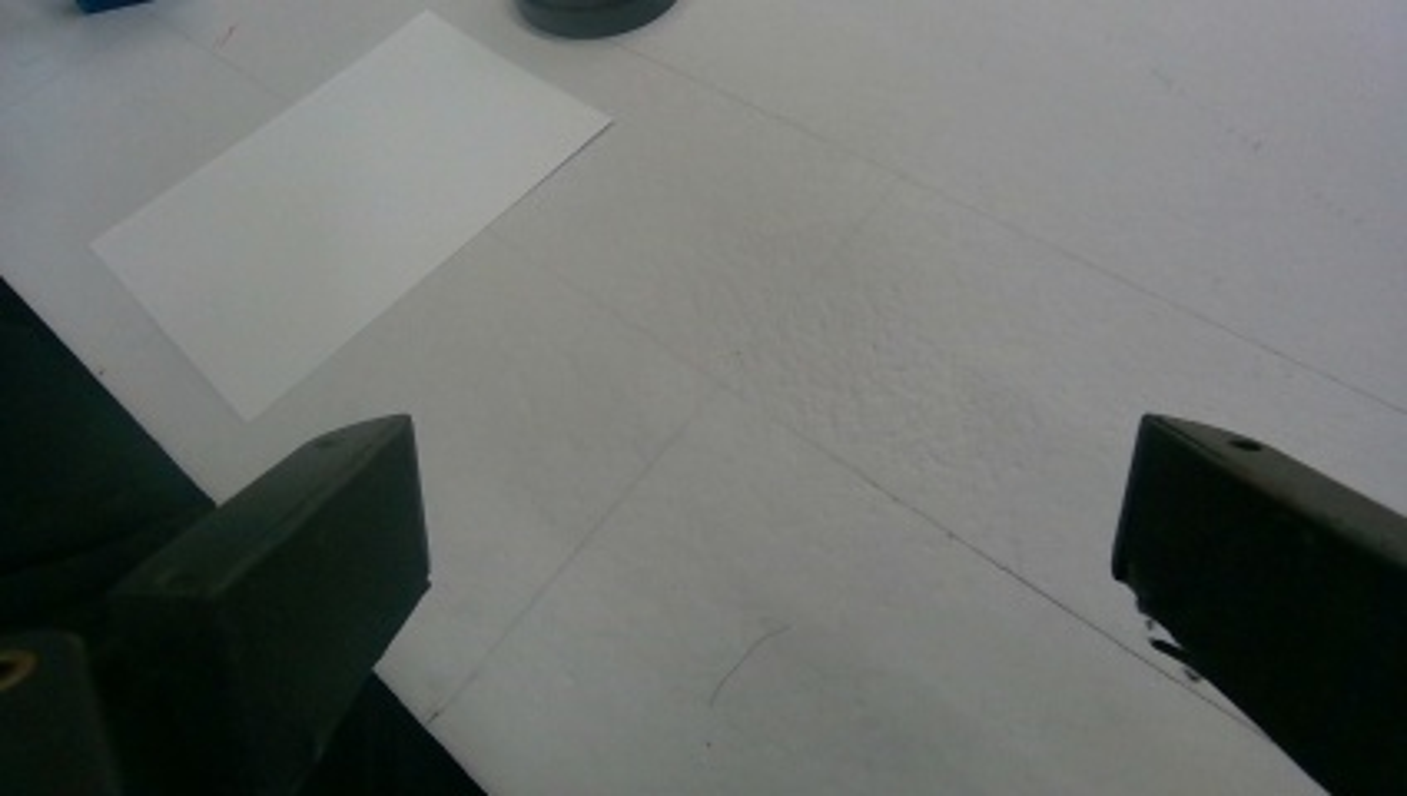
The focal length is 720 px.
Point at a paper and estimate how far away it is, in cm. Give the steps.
Pixel: (287, 243)
Endpoints: (169, 334), (501, 59)
Size in the image = √((501 − 169)² + (334 − 59)²) = 431 px
Actual size ≈ 14.6 cm
Distance = focal length × actual size ÷ size in the image = 720 × 14.6 ÷ 431 = 24.4 cm
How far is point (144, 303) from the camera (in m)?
0.227
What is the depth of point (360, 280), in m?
0.223
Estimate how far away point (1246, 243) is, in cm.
20.2
